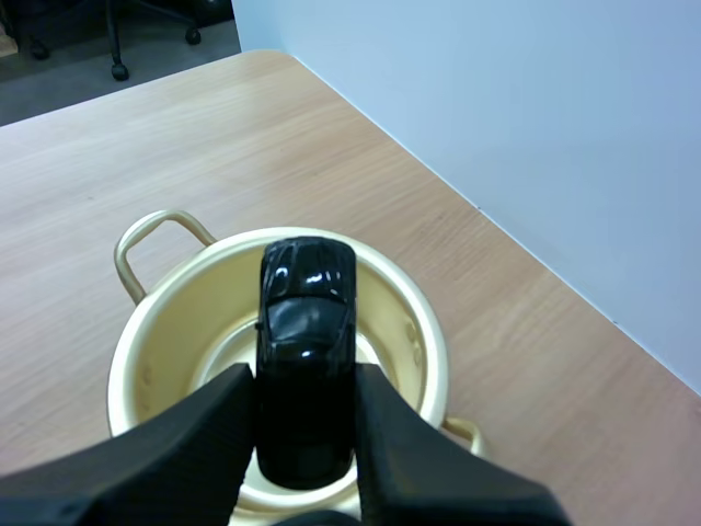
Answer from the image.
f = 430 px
Query: How much is the width of the black car at (307, 296) (centimetres)?
Result: I'd estimate 2.6 cm.
Query: Roughly how long would you say the black car at (307, 296) is (centimetres)?
Result: around 7.0 cm
Query: How far is the black car at (307, 296) from the open pot at (403, 320) (centimetres)?
Result: Around 12.0 cm, point to point.
